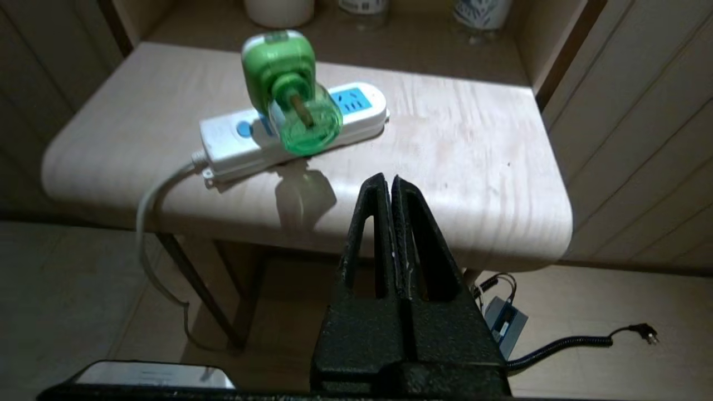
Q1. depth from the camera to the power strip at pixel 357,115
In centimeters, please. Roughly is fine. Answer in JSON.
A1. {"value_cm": 33}

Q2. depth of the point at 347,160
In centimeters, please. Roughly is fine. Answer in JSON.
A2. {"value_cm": 34}

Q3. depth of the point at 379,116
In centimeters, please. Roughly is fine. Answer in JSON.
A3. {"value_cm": 34}

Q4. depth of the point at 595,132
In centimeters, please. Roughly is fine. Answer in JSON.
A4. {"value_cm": 73}

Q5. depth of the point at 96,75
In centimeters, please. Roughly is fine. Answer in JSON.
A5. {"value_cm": 66}

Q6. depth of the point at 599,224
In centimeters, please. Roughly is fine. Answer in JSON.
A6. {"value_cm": 100}

